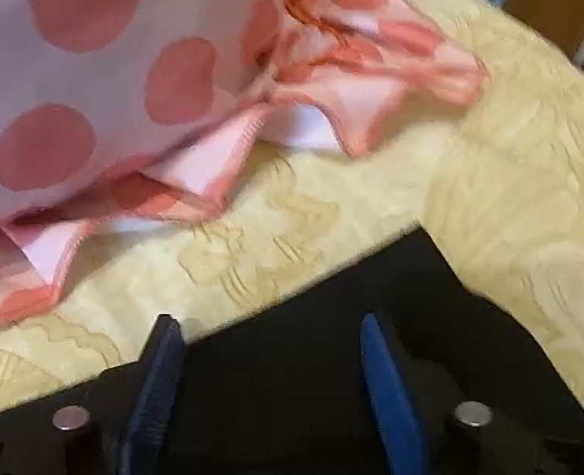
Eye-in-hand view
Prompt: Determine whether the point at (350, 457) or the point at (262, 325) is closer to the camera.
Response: the point at (350, 457)

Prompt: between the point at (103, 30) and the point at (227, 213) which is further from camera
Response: the point at (227, 213)

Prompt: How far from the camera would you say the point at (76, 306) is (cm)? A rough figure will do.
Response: 13 cm

